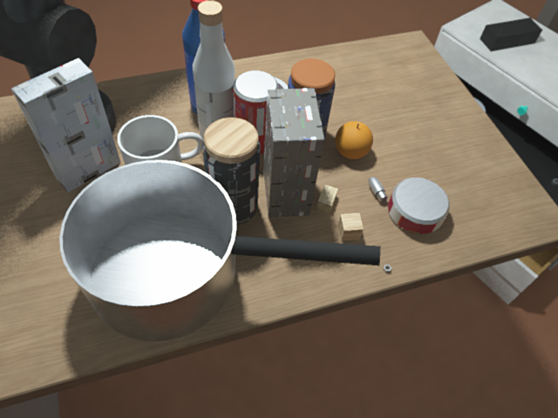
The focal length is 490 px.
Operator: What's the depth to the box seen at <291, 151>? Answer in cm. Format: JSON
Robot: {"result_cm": 61.0}
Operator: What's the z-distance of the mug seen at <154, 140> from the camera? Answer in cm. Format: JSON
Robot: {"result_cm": 76.9}
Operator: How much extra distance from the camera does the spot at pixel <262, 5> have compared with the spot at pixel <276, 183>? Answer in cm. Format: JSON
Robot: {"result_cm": 178.2}
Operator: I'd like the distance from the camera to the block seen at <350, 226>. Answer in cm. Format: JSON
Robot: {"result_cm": 69.4}
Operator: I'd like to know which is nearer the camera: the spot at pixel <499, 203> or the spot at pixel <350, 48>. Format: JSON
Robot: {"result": "spot at pixel <499, 203>"}
